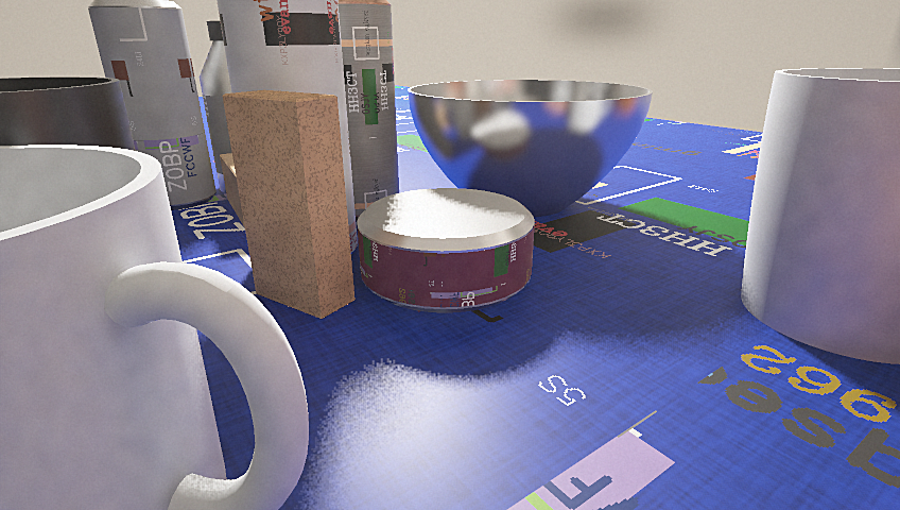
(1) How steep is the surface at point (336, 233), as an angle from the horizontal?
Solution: 90 degrees
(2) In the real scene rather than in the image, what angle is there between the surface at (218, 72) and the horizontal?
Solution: 61 degrees
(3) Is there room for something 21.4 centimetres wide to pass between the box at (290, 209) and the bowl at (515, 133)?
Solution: no
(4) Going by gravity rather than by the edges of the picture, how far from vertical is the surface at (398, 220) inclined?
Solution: 90 degrees
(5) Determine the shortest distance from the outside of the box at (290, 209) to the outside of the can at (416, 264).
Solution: 0.7 centimetres
